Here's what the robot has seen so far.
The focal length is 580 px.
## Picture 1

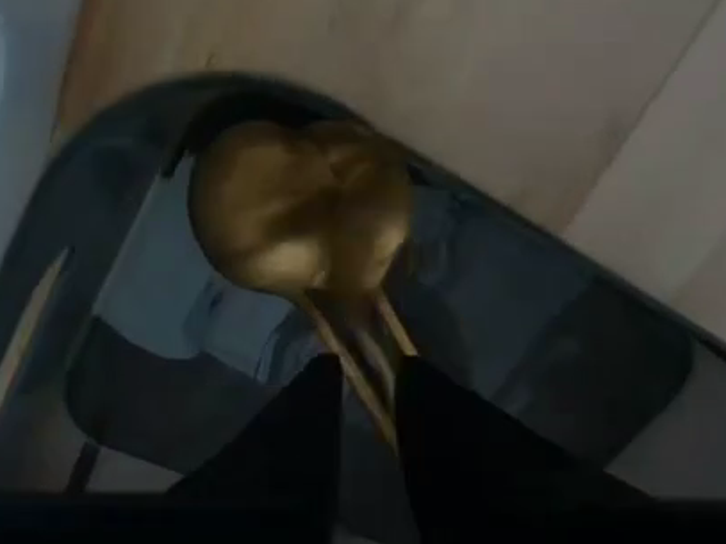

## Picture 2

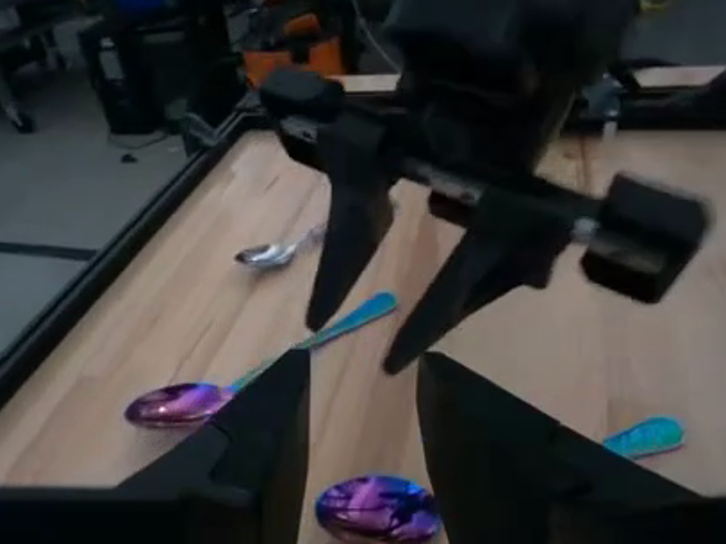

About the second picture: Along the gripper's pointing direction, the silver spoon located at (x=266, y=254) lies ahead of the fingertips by 14.5 in.
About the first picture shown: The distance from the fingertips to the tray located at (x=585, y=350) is 4.0 in.
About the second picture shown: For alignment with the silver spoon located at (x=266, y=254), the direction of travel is left.
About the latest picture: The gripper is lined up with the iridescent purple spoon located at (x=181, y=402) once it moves 3.8 in left and 5.2 in down.
